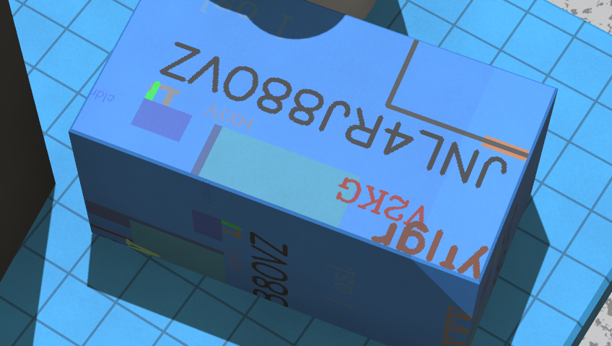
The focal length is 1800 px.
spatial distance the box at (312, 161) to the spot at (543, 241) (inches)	4
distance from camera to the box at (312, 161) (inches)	20
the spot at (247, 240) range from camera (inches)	21
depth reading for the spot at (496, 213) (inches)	20
